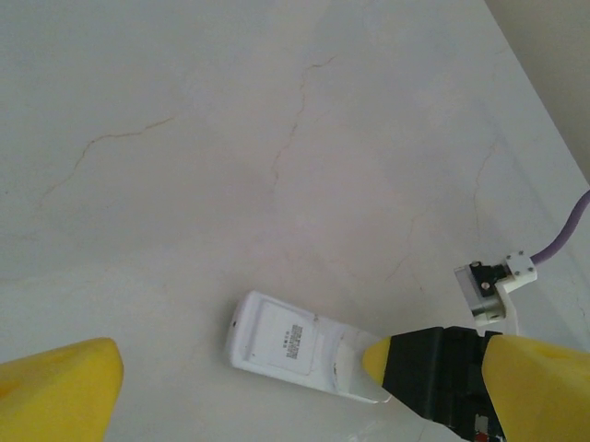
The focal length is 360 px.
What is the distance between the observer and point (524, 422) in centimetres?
7.9

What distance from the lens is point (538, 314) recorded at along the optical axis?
43.7cm

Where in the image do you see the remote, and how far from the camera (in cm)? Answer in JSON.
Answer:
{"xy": [287, 341], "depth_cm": 28.4}

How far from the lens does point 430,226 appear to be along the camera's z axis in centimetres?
41.0

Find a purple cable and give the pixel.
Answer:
(567, 230)

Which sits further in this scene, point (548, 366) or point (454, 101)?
point (454, 101)

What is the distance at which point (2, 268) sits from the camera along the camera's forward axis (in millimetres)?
235

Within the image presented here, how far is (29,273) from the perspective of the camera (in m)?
0.240

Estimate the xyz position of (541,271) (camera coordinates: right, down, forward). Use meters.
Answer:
(0.321, 0.066, 0.468)

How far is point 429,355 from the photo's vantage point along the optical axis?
24.0cm

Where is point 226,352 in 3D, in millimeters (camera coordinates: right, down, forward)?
(-51, 98, 268)

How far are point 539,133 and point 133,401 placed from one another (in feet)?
2.187

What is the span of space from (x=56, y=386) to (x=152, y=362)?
0.657 ft

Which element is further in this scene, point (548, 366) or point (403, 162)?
point (403, 162)

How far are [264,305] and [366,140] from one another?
0.753 ft

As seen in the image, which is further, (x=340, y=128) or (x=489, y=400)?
(x=340, y=128)

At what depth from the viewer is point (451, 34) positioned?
0.572m

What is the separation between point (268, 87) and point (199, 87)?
2.89 inches

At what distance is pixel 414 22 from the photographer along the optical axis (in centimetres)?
53.9
